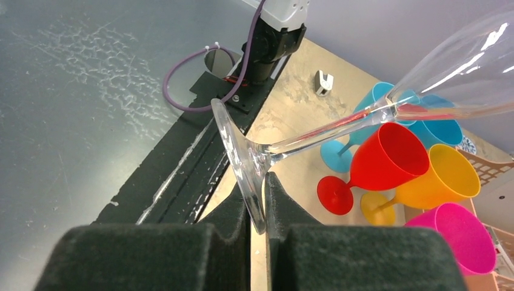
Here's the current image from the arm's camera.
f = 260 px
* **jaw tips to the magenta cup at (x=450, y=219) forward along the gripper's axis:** 6.0 cm.
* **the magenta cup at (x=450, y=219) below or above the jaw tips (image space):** Below.
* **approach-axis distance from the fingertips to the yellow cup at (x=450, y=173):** 13.7 cm.
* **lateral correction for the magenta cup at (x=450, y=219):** Right 24.9 cm.
